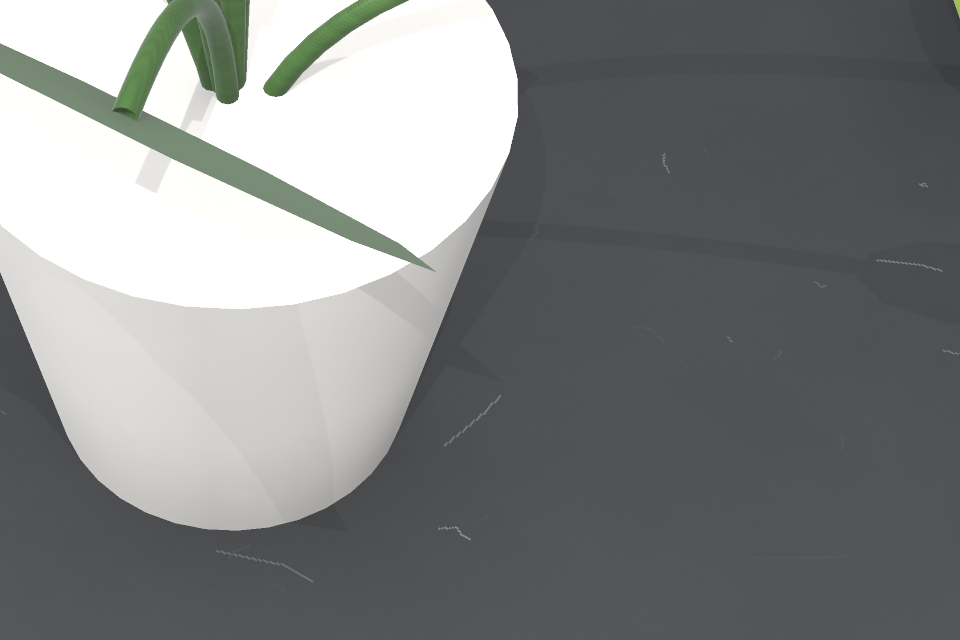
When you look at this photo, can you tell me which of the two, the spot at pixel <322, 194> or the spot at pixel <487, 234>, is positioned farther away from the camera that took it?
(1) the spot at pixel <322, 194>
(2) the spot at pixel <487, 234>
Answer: 2
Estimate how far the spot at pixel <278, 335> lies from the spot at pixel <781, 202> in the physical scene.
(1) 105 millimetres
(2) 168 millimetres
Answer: 2
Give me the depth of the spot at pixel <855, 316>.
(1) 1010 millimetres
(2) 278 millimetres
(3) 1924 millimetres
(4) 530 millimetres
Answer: 4
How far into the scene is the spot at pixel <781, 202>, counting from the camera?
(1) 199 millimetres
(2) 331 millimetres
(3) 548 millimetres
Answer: 3
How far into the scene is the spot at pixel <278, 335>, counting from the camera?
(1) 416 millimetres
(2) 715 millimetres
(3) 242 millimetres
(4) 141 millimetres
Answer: 1
